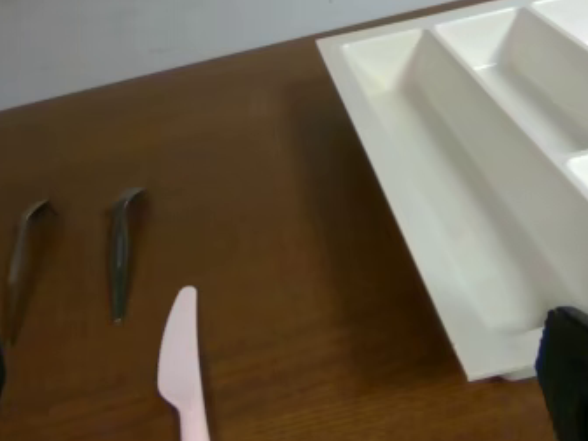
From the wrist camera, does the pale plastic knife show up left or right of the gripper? Left
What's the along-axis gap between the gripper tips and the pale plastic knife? 138 mm
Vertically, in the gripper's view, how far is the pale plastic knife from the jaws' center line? Down: 162 mm
